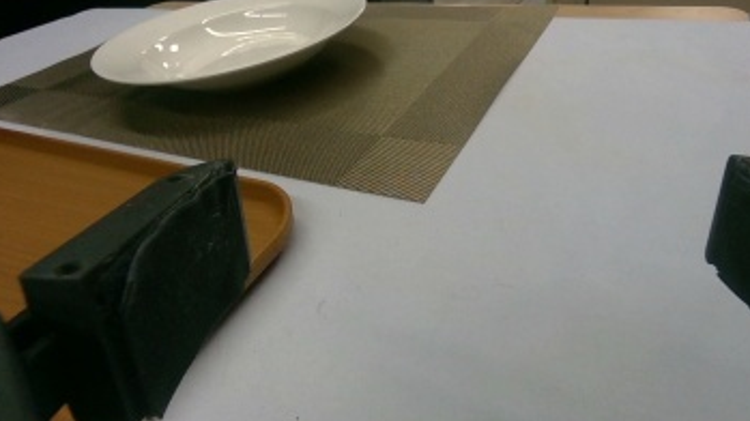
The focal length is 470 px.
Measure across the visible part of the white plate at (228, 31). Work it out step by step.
Real size ≈ 19.3 cm
Opposite edges: (94, 72), (362, 13)
Size in the image = √((362 − 94)² + (72 − 13)²) = 274 px
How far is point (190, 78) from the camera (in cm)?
29.5
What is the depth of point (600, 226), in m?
0.197
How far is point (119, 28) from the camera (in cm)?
54.9
